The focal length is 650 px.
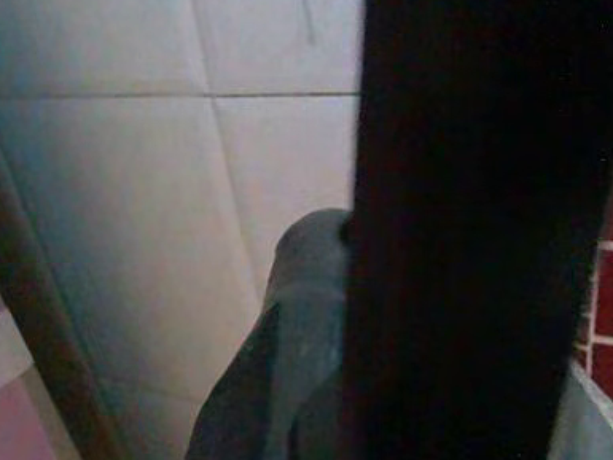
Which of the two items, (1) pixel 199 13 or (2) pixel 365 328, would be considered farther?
(1) pixel 199 13

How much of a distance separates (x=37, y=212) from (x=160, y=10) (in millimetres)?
204

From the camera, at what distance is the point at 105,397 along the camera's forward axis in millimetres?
548

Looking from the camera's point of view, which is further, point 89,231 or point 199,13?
point 89,231

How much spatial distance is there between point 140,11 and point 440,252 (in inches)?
12.56

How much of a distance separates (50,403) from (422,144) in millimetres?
376

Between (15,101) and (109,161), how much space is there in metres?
0.073

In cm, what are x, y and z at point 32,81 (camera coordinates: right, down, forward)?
(-16.4, -8.9, 40.1)

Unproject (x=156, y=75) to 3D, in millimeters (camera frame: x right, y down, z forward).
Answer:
(-79, -82, 350)

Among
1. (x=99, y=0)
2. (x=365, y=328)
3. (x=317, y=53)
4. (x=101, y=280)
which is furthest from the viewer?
(x=101, y=280)

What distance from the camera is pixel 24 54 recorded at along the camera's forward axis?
392mm

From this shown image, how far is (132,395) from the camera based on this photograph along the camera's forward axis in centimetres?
52.9

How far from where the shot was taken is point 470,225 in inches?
1.96

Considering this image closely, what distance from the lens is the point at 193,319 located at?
44.6 cm

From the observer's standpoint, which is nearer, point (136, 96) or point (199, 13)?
point (199, 13)

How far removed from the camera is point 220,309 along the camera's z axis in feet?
1.399

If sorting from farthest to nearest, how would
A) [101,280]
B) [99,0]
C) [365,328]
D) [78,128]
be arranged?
[101,280] > [78,128] > [99,0] > [365,328]

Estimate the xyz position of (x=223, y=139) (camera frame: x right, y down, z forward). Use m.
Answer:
(-0.043, -0.048, 0.349)

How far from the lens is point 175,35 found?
1.084 ft

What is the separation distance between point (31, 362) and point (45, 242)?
0.448 feet

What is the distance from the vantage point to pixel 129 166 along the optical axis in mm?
398

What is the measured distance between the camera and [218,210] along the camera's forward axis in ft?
1.244

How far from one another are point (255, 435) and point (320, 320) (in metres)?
0.015
